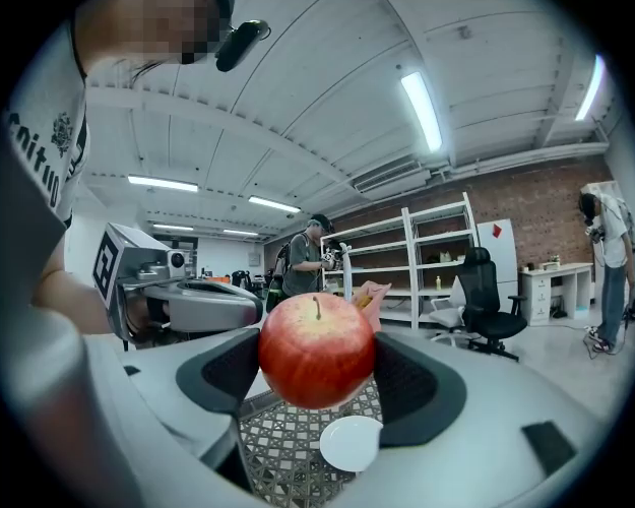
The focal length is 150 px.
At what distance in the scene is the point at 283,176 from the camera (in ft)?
7.740

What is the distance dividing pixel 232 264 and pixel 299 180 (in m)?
3.754

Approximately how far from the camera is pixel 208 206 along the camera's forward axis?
3040 millimetres

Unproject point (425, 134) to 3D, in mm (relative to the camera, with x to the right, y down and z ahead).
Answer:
(1117, -1249, 1165)

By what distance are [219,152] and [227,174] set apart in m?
0.489

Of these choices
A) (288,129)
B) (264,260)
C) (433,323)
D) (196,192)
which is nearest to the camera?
(288,129)

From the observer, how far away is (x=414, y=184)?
2.185 meters

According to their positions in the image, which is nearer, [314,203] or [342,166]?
[342,166]

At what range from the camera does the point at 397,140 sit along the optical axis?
160.6 centimetres

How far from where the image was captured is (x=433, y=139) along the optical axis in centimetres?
119.6

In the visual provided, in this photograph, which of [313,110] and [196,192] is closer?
[313,110]

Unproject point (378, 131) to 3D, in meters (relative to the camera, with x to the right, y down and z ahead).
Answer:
(0.727, -1.476, 1.494)

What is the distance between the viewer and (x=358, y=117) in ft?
4.316

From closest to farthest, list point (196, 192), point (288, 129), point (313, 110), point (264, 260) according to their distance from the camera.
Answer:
point (313, 110), point (288, 129), point (196, 192), point (264, 260)

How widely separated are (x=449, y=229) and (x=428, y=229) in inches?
13.71

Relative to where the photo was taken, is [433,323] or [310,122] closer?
[310,122]

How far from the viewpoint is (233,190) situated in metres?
2.577

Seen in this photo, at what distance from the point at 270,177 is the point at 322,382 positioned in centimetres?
274.6

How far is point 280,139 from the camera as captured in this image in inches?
60.65

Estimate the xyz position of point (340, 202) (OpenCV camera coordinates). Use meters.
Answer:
(0.525, -1.160, 3.360)

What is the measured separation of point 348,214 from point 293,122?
2270 mm

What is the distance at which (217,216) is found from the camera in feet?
12.050

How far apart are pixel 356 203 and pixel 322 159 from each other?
1420 mm
